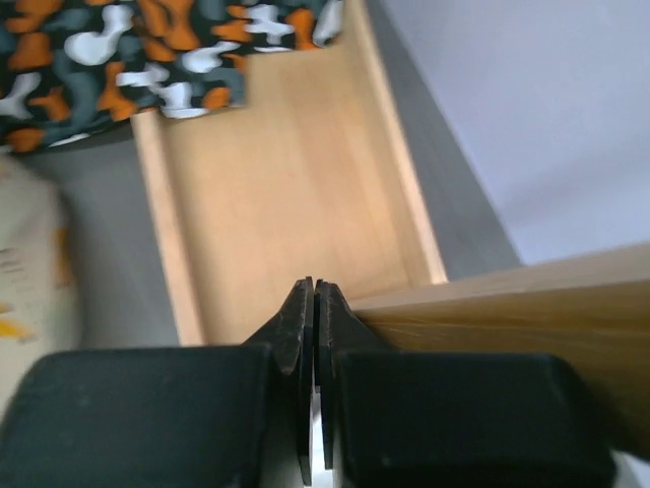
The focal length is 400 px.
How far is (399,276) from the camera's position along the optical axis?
401mm

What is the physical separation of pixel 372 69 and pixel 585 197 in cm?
24.3

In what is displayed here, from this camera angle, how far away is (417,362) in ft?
0.11

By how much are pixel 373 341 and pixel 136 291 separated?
318mm

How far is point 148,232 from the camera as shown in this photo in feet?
1.19

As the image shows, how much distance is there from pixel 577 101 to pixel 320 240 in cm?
24.7

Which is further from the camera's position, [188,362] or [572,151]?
[572,151]

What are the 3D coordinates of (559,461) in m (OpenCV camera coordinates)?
(0.017, 0.016, 0.029)

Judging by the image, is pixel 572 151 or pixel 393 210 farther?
pixel 393 210

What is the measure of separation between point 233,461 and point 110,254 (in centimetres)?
37.2

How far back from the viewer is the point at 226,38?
0.39m

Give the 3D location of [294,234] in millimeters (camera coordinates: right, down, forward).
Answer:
(-32, -9, 388)

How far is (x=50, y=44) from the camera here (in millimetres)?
340

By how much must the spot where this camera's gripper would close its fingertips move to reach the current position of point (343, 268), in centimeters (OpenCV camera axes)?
(2.0, 0.7, 24.2)

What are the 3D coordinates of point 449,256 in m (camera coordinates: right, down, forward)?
(0.130, 0.014, 0.422)

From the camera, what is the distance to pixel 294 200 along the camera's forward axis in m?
0.39

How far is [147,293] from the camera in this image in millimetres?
353

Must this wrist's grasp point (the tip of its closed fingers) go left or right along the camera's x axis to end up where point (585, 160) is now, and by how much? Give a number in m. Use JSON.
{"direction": "right", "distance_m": 0.219}

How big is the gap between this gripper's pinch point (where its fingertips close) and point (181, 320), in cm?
21.7

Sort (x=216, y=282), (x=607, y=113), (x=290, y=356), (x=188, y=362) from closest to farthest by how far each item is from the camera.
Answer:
1. (x=188, y=362)
2. (x=290, y=356)
3. (x=607, y=113)
4. (x=216, y=282)

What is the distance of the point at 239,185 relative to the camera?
38.5cm

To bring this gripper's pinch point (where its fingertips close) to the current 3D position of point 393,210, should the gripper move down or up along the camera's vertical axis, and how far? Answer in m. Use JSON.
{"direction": "up", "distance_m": 0.052}

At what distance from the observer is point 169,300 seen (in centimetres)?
35.5

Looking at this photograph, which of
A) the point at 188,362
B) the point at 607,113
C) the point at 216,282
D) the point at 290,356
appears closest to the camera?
the point at 188,362

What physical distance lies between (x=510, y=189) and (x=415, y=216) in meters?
0.12

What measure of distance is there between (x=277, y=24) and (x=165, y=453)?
0.46 metres

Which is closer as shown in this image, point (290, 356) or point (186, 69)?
point (290, 356)
